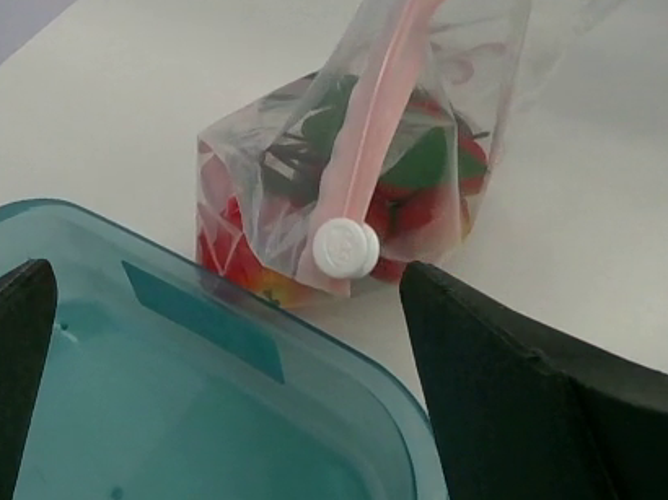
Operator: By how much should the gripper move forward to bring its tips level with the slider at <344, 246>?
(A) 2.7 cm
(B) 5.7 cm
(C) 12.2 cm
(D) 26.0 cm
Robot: A
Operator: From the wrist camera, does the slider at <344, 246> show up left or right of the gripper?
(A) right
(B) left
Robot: A
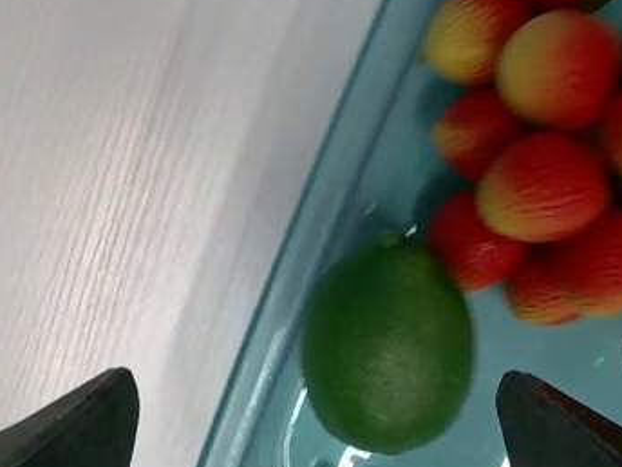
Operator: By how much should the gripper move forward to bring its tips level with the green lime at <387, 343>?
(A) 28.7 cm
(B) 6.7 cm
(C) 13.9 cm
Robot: B
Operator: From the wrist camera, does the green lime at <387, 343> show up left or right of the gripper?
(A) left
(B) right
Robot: B
